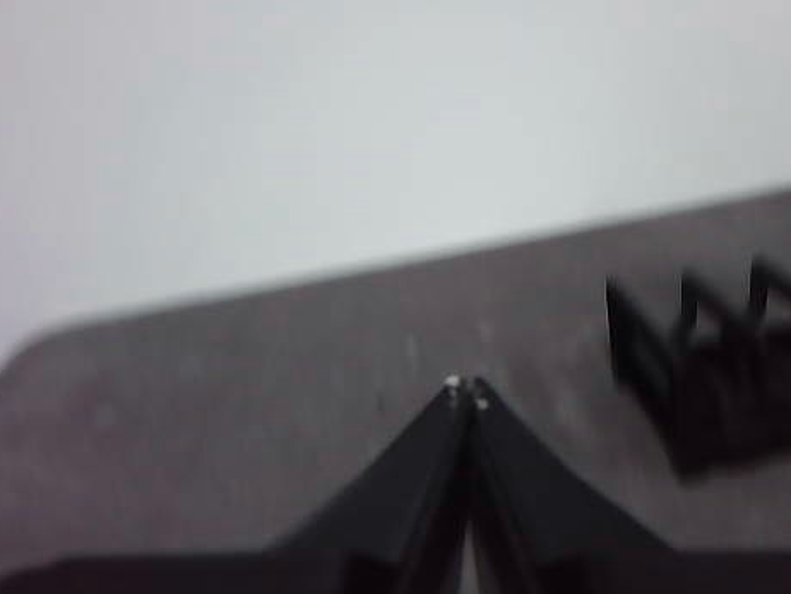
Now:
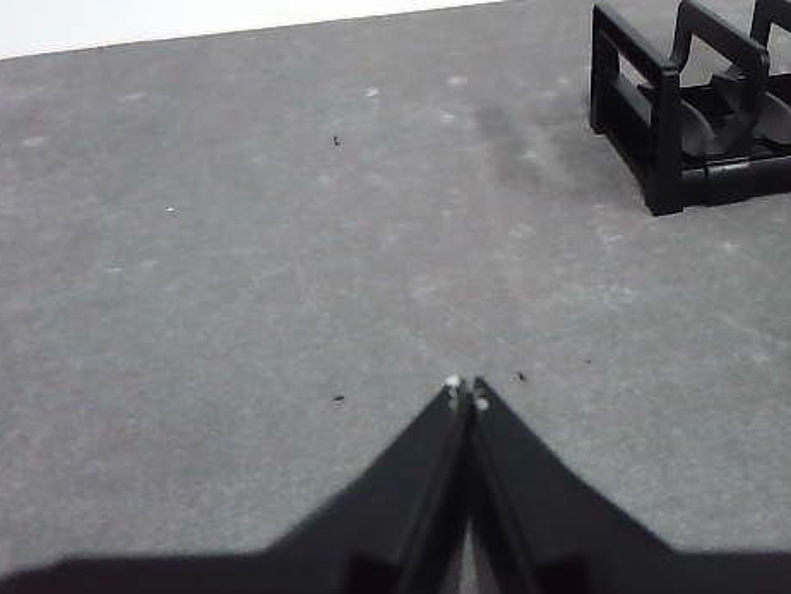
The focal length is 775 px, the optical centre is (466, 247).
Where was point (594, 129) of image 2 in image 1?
[617, 383]
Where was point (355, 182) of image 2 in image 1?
hidden
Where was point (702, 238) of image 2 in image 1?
[727, 506]
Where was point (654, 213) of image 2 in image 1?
[679, 472]
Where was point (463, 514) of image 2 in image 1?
on the gripper
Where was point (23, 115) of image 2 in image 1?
[94, 387]
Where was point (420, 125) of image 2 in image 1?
hidden
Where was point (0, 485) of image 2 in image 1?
out of view
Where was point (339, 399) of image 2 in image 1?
out of view
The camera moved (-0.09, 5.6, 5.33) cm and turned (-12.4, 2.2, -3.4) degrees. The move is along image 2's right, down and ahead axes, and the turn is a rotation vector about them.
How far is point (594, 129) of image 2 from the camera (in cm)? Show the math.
Match in image 1: (617, 383)
Lens distortion: small
With the camera's turn undone = (617, 383) rotated by (12.4, -2.2, 3.4) degrees = (581, 221)
Disparity in y = 221 - 129 = 92 px
Pixels from centre = 221 - 247 = -26 px
Depth = (focal length * move down - pixels from centre * move ahead) / disparity = (775 * 5.6 - (-26) * 5.33) / 92 = (4340 - (-138.58)) / 92 = 4478.58 / 92 = 48.7 cm
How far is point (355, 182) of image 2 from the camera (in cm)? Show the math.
Match in image 1: hidden, so can't triangulate
Estimated depth: about 45.7 cm
